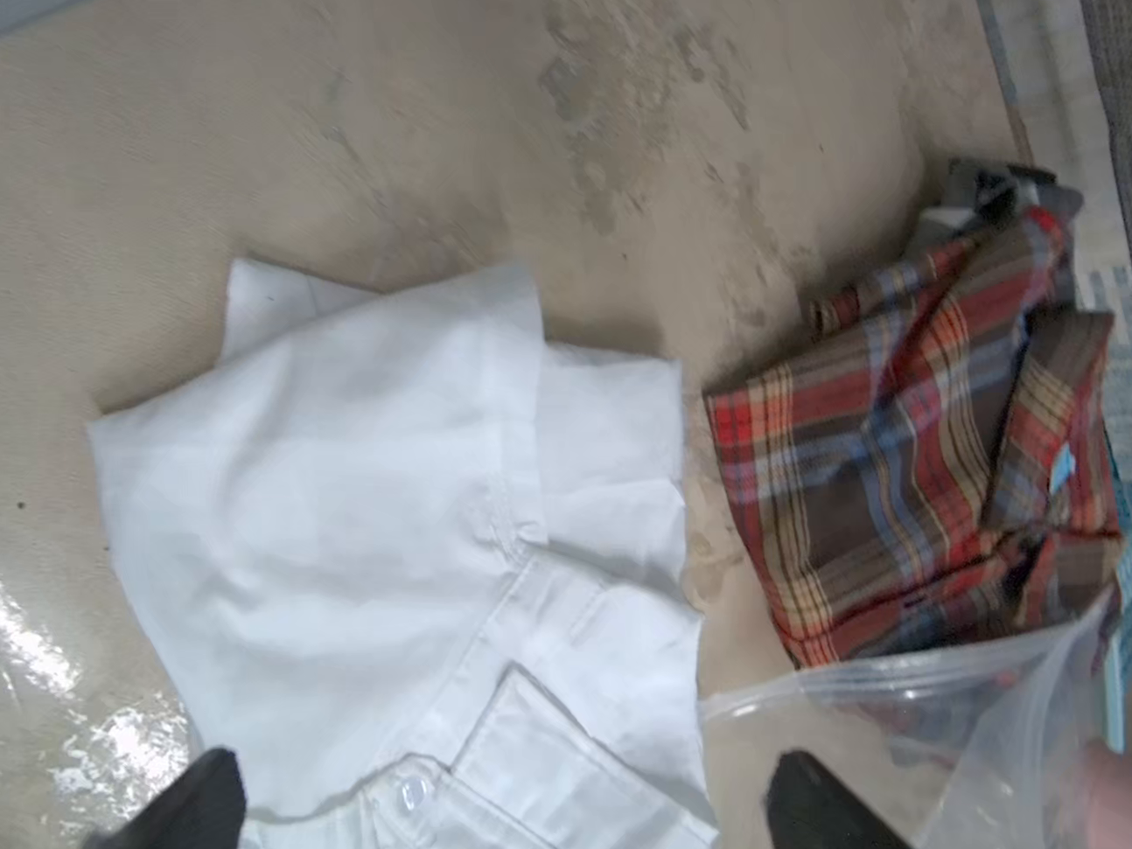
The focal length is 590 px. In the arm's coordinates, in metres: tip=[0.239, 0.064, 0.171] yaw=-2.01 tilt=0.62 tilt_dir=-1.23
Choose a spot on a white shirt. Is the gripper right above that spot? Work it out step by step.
White shirt: at (394, 529)
Going straight down, the gripper lands at: (358, 581)
Offset right in the picture ≈ 0.013 m
Offset up in the picture ≈ 0.018 m
Picture right, in the arm's axes = (cos(yaw), sin(yaw)) = (cos(-2.01), sin(-2.01)) = (-0.425, -0.905)
Picture up, in the arm's axes = (-sin(yaw), cos(yaw)) = (0.905, -0.425)
Move = offset right × picture right + offset up × picture up = 0.013 × (-0.425, -0.905) + 0.018 × (0.905, -0.425) = (0.011, -0.019) m
Goal = tip + move = (0.239, 0.064) + (0.011, -0.019) = (0.250, 0.045) m
Distance to move = √(0.011² + (-0.019)²) = 0.022 m
Lined up (within 0.02 m)? 0.022 ≥ 0.02, so no
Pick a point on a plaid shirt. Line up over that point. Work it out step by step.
Plaid shirt: at (910, 474)
Going straight down, the gripper lands at: (358, 581)
Offset right in the picture ≈ 0.282 m
Offset up in the picture ≈ 0.028 m
Picture right, in the arm's axes = (cos(yaw), sin(yaw)) = (cos(-2.01), sin(-2.01)) = (-0.425, -0.905)
Picture up, in the arm's axes = (-sin(yaw), cos(yaw)) = (0.905, -0.425)
Move = offset right × picture right + offset up × picture up = 0.282 × (-0.425, -0.905) + 0.028 × (0.905, -0.425) = (-0.095, -0.267) m
Goal = tip + move = (0.239, 0.064) + (-0.095, -0.267) = (0.144, -0.203) m
Distance to move = √((-0.095)² + (-0.267)²) = 0.283 m
Lined up to begin with (within 0.02 m)? 0.283 ≥ 0.02, so no
